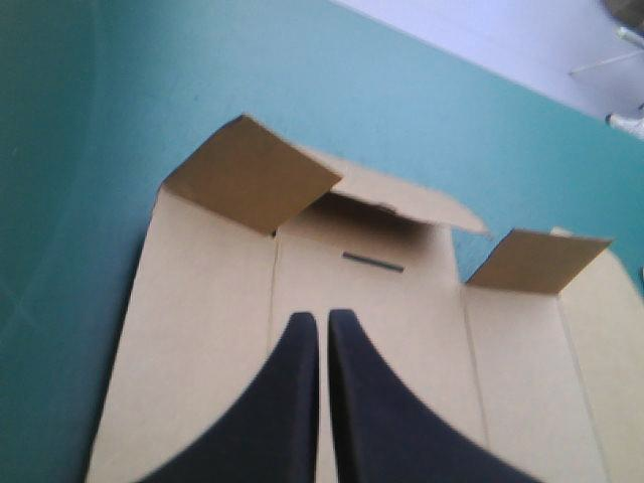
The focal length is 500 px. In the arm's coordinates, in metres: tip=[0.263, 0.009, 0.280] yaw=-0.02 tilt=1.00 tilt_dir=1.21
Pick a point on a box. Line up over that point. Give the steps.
Box: pixel (269, 228)
Going straight down, the gripper lands at: (152, 452)
Error right in the image ≈ 0.062 m
Error up in the image ≈ 0.154 m
Image right, in the arm's axes = (cos(yaw), sin(yaw)) = (cos(-0.02), sin(-0.02)) = (1.000, -0.020)
Image up, in the arm's axes = (-sin(yaw), cos(yaw)) = (0.020, 1.000)
Move = error right · image right + error up · image up = 0.062 · (1.000, -0.020) + 0.154 · (0.020, 1.000) = (0.065, 0.153) m
New position = tip + move = (0.263, 0.009) + (0.065, 0.153) = (0.328, 0.162) m
Distance to move = √(0.065² + 0.153²) = 0.166 m
Lined up before the move (within 0.02 m)? 0.166 ≥ 0.02, so no
